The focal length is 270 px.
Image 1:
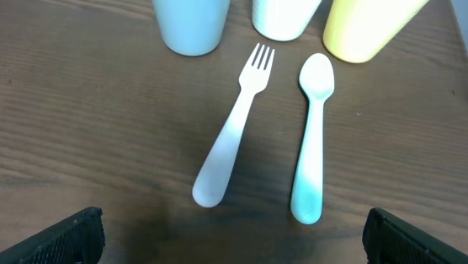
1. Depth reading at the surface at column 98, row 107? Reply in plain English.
8.7 inches.
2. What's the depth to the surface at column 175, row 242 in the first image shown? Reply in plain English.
About 7.0 inches.
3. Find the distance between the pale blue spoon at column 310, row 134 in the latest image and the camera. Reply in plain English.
Around 8.8 inches.
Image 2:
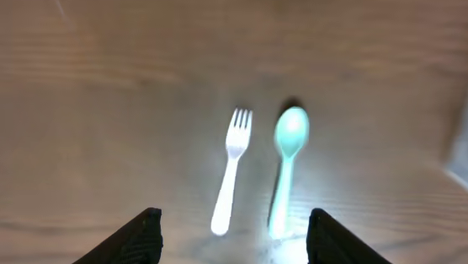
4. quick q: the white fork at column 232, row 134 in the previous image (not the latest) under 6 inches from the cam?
Nope.
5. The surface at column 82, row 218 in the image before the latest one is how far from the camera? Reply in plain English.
I'd estimate 3.3 inches.
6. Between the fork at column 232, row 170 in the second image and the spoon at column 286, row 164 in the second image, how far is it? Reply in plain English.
I get 2.4 inches.
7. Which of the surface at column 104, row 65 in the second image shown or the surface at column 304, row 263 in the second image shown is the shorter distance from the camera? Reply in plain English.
The surface at column 104, row 65 in the second image shown is closer.
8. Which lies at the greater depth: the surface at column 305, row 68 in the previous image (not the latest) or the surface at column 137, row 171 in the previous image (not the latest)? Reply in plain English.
The surface at column 305, row 68 in the previous image (not the latest) is further.
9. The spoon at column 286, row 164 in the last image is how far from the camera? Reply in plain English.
The depth is 12.0 inches.
